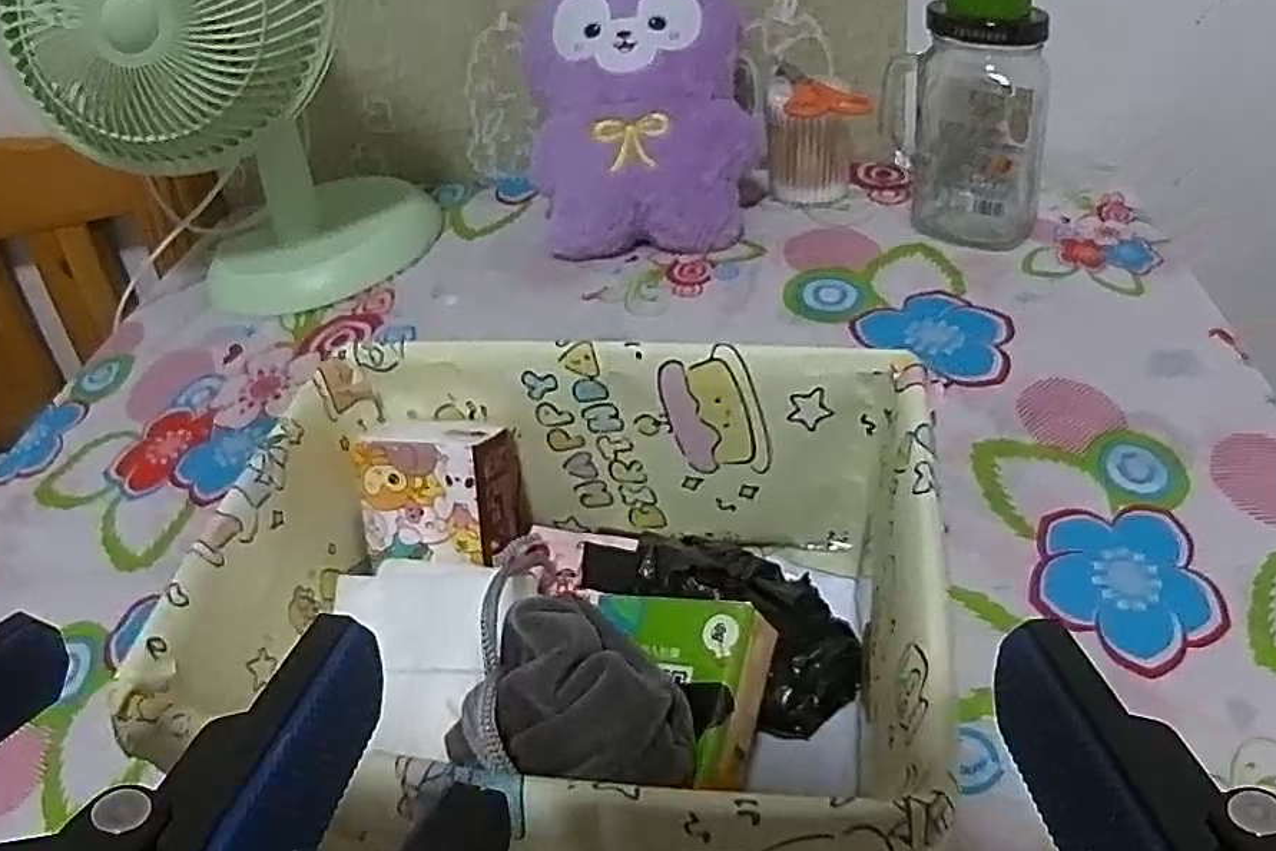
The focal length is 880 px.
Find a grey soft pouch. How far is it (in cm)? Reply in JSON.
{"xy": [595, 694], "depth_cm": 19.6}
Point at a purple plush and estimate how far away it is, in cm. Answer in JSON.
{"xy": [645, 99], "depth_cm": 49.2}
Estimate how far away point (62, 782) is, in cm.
25.0
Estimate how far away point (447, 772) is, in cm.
15.8
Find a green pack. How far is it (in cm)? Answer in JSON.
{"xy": [709, 651], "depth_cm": 22.7}
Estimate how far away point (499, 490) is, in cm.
27.8
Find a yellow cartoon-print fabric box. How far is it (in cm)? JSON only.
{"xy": [910, 543], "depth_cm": 20.6}
